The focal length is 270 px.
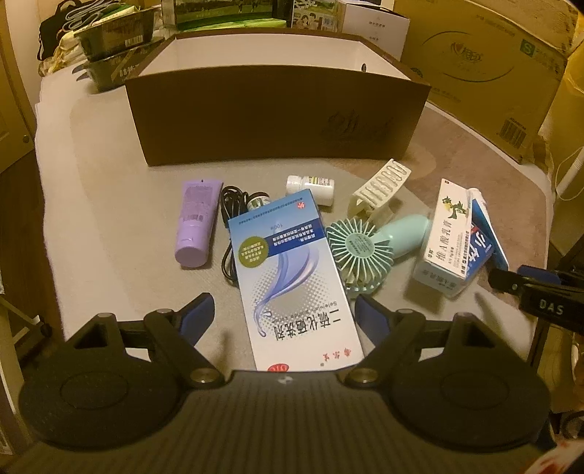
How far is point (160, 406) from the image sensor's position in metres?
0.05

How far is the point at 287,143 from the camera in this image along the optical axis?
309 mm

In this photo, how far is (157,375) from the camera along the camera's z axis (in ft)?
0.18

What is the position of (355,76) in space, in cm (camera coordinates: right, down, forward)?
(7.3, -16.2, 24.4)

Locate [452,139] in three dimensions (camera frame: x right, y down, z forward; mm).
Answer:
(312, -172, 418)

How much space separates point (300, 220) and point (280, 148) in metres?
0.16

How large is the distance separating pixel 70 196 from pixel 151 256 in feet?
0.56

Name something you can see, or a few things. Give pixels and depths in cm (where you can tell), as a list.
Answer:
- open brown box [277, 116]: 27.7 cm
- black cable [233, 204]
- purple tube [195, 222]: 22.6 cm
- white bottle [310, 184]
- cream clip [379, 189]: 24.5 cm
- mint hand fan [359, 248]: 21.2 cm

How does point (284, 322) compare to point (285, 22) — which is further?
point (285, 22)

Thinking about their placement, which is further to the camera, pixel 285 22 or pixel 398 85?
pixel 285 22

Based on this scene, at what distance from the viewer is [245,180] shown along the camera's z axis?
299 millimetres

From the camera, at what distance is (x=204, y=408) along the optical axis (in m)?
0.05

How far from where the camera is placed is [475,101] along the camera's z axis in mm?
424

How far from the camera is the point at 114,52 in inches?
16.52

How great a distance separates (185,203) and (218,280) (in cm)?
8.2

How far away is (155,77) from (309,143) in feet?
0.62

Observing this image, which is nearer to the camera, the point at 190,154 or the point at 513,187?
the point at 190,154

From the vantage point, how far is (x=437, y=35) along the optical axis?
1.308 ft
